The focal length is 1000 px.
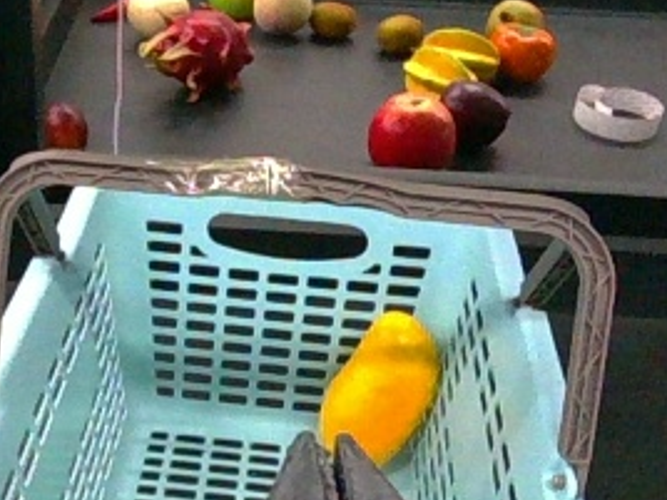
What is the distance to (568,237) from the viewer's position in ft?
1.495

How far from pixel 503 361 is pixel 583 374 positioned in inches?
4.51

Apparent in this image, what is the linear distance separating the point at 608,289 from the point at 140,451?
1.301ft

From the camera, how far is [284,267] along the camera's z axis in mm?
703

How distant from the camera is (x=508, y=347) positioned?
57.5 centimetres

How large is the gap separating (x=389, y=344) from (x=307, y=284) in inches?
2.86

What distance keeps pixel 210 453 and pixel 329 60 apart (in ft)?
2.635

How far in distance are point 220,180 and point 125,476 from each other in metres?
0.334

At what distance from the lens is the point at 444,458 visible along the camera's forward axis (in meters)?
0.647

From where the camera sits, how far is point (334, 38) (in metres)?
1.475

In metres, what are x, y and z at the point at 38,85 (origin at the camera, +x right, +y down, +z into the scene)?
(-0.270, -0.151, 0.888)

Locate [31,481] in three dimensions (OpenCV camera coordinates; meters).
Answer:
(-0.159, 0.122, 0.506)

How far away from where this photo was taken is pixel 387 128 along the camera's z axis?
1121mm

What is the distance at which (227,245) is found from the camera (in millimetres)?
698

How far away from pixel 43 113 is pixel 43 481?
1.582 ft

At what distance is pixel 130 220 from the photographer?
26.89 inches

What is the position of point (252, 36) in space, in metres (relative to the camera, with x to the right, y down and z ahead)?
(-0.121, -0.314, 1.463)

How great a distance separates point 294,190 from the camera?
448 mm
